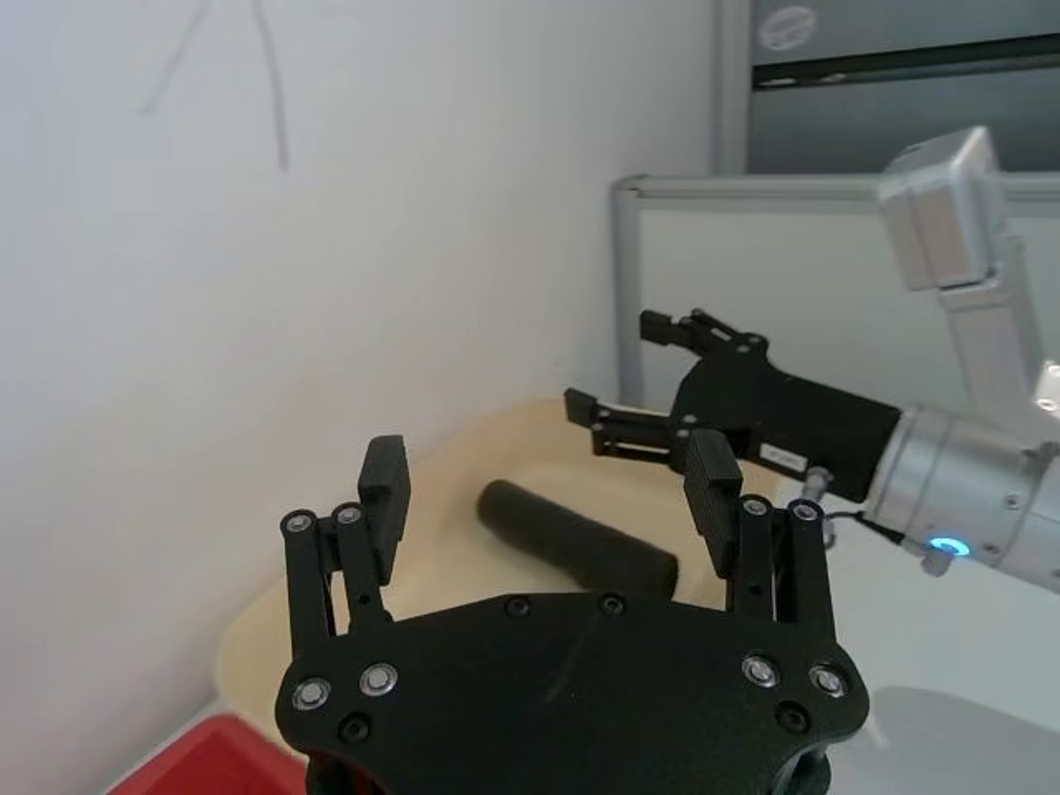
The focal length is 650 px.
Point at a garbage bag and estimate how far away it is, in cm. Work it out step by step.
Location: (578, 540)
Edge pixels: (563, 574), (588, 518)
Size in the image = sqrt((588 - 563)^2 + (574 - 518)^2) = 61 px
Actual size: about 4.6 cm
Depth = focal length * actual size / size in the image = 650 * 4.6 / 61 = 49.0 cm
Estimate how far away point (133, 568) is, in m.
0.369
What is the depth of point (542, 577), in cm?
49.5
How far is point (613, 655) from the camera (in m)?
0.104
